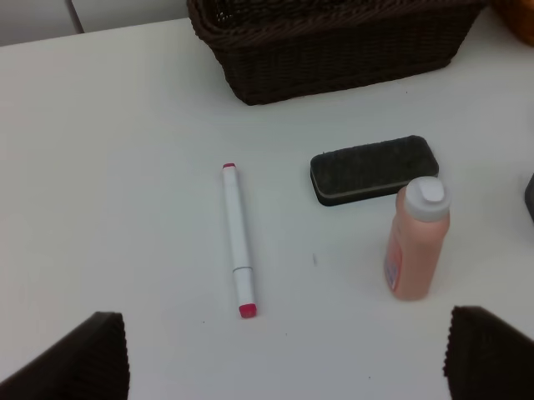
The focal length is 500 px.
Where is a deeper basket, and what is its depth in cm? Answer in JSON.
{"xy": [279, 49], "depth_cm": 47.3}
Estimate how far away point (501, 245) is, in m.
0.417
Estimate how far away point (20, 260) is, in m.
0.435
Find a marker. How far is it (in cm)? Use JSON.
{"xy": [242, 268], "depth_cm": 40.0}
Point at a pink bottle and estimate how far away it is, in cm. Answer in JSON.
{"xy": [421, 221], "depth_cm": 32.4}
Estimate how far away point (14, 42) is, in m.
0.681
